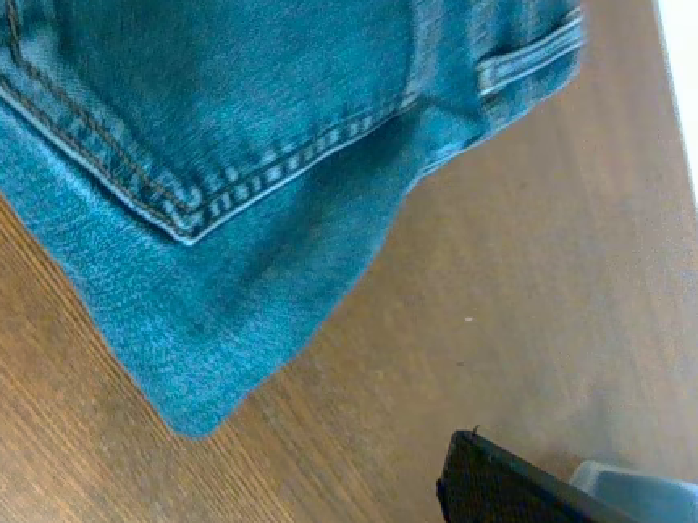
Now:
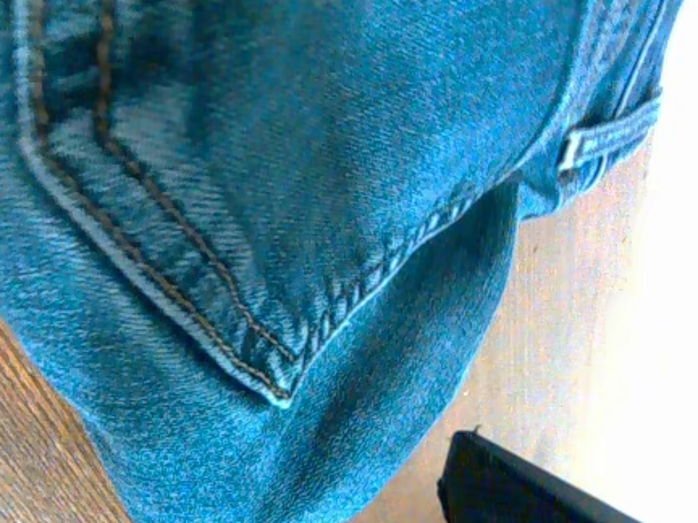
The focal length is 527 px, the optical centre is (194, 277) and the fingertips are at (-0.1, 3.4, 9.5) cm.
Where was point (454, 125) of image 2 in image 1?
[309, 54]
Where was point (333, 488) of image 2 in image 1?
[254, 318]
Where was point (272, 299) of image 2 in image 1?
[160, 165]
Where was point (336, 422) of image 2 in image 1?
[255, 276]
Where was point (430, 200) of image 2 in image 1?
[316, 115]
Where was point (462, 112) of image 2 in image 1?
[312, 46]
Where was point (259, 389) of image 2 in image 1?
[160, 224]
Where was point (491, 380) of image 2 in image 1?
[501, 311]
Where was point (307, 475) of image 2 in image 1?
[230, 309]
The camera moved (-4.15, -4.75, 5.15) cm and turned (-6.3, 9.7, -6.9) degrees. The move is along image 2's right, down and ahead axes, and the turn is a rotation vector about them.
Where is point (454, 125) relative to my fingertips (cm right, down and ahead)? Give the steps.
Match in image 1: (309, 54)
Lens distortion: small
With the camera's turn undone = (309, 54) rotated by (6.3, -9.7, 6.9) degrees = (252, 0)
Disparity in x = 252 - 454 = -202 px
Pixels from centre = 252 - 194 = 58 px
Depth = (focal length * move right - pixels from centre * move ahead) / disparity = (527 * (-4.15) - 58 * 5.15) / (-202) = (-2187.05 - 298.7) / (-202) = -2485.75 / (-202) = 12.3 cm
Right of the camera = (x - centre x) * depth / focal length = (454 - 194) * 12.3 / 527 = 6.1 cm
Down from the camera = (y - centre y) * depth / focal length = (125 - 277) * 12.3 / 527 = -3.5 cm
Offset = (right, down, depth) - fingertips = (6.1, -3.5, 12.3) - (-0.1, 3.4, 9.5) = (6.2, -6.9, 2.8) cm
Between the fingers? no
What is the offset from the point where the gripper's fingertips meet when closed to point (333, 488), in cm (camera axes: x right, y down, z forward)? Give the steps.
Match in image 1: (254, 318)
Lens distortion: small
With the camera's turn undone = (254, 318) rotated by (6.3, -9.7, 6.9) degrees = (163, 261)
Disparity in y = 261 - 488 = -227 px
Pixels from centre = 261 - 277 = -16 px
Depth = (focal length * move down - pixels from centre * move ahead) / disparity = (527 * (-4.75) - (-16) * 5.15) / (-227) = (-2503.25 - (-82.4)) / (-227) = -2420.85 / (-227) = 10.7 cm
Right of the camera = (x - centre x) * depth / focal length = (333 - 194) * 10.7 / 527 = 2.8 cm
Down from the camera = (y - centre y) * depth / focal length = (488 - 277) * 10.7 / 527 = 4.3 cm
Offset = (right, down, depth) - fingertips = (2.8, 4.3, 10.7) - (-0.1, 3.4, 9.5) = (2.9, 0.9, 1.2) cm
Between the fingers? maybe
